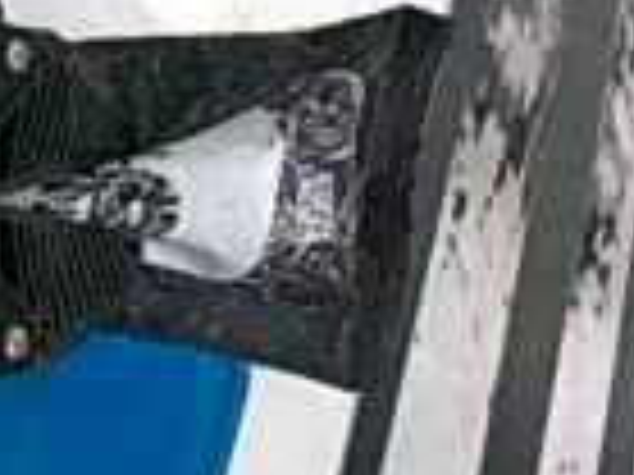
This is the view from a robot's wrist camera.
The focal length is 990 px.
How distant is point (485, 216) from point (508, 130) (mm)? 233 mm
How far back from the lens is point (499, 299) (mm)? 2353 mm
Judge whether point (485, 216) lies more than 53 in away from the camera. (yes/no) yes
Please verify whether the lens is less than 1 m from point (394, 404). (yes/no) no
